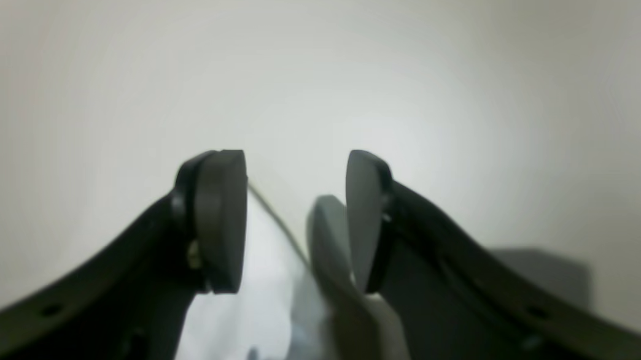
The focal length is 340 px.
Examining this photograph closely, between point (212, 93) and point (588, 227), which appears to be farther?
point (212, 93)

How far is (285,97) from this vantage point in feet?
0.608

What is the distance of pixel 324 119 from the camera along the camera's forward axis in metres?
0.176

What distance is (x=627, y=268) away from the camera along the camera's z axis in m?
0.126

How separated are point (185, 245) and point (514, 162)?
133 millimetres

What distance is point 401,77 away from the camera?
166 mm

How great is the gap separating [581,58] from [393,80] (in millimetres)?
77

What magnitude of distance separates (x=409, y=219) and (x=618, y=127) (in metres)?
0.115

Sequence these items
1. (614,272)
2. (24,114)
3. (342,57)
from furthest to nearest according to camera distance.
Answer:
(24,114), (342,57), (614,272)

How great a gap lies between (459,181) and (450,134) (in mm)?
22

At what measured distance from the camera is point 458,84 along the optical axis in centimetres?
15.7

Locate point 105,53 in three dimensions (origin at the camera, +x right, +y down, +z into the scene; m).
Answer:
(-0.149, -0.087, 0.232)

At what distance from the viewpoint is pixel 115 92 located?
22.5 cm

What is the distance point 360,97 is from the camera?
171 mm

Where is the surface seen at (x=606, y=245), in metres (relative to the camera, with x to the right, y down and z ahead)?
(0.110, 0.025, 0.129)

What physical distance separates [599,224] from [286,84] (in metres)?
0.155

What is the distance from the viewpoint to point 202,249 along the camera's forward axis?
8.4cm

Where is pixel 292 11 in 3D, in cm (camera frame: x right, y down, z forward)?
(-1.6, -9.4, 19.2)

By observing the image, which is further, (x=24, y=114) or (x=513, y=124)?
(x=24, y=114)

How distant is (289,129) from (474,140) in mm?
91

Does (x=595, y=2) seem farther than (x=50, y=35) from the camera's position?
No

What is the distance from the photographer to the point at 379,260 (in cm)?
8.9

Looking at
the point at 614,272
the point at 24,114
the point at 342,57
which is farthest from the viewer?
the point at 24,114
